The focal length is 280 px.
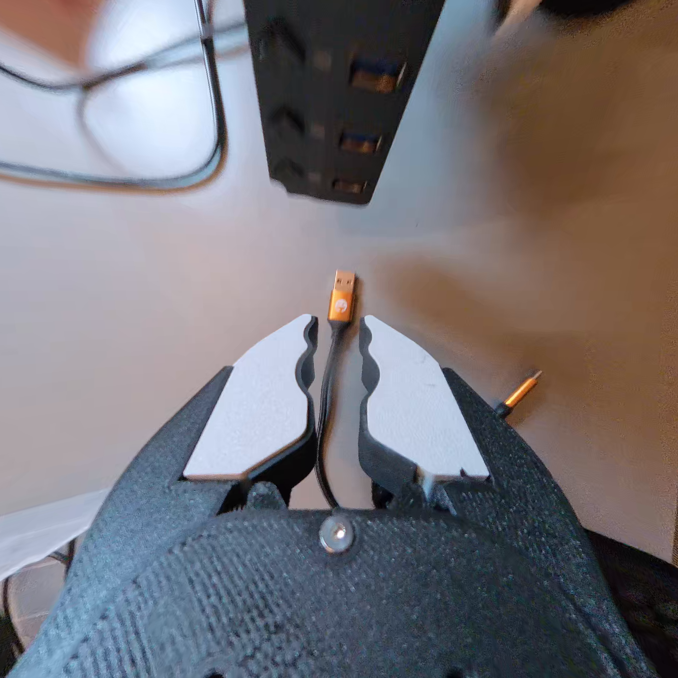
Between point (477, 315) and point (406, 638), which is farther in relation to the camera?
point (477, 315)

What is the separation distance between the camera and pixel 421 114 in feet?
0.548

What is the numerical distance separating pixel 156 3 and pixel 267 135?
0.554 feet

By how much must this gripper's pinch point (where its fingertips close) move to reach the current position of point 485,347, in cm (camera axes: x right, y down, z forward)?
(9.0, 1.4, 3.0)

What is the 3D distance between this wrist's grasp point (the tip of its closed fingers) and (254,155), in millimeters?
119

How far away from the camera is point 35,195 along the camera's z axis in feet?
0.600

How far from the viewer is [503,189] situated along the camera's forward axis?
0.167m

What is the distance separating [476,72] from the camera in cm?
16.4

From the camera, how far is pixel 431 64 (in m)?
0.165

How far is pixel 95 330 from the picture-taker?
18.7 cm

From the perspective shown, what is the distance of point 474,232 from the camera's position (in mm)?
170

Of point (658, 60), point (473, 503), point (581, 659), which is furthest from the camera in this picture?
point (658, 60)

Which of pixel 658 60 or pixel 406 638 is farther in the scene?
pixel 658 60

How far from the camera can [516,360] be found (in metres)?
0.174

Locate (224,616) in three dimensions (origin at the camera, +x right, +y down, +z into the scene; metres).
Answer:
(-0.016, 0.040, 0.041)

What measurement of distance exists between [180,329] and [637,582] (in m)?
0.307

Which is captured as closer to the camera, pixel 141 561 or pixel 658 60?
pixel 141 561

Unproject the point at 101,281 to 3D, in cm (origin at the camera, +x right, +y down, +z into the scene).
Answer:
(-15.5, -3.7, 18.5)

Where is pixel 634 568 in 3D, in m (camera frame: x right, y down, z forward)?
(0.169, 0.131, 0.163)

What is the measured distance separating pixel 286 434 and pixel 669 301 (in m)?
0.231

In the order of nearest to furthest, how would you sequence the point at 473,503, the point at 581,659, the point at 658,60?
the point at 581,659
the point at 473,503
the point at 658,60

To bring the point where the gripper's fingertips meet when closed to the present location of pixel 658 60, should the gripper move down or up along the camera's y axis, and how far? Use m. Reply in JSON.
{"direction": "up", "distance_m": 0.145}

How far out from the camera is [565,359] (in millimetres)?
172

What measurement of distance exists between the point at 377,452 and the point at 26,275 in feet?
0.835

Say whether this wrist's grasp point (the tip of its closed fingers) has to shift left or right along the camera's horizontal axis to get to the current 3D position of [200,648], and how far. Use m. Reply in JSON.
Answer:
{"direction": "left", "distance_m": 0.018}

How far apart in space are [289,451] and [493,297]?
6.19 inches

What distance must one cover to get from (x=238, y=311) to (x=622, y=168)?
0.790ft
